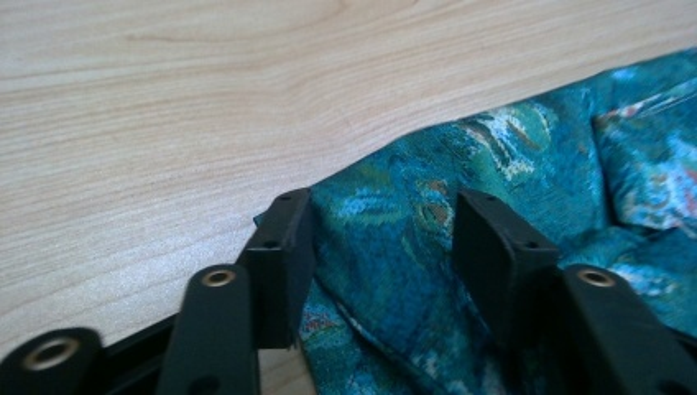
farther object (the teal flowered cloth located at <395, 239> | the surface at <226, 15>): The surface at <226, 15>.
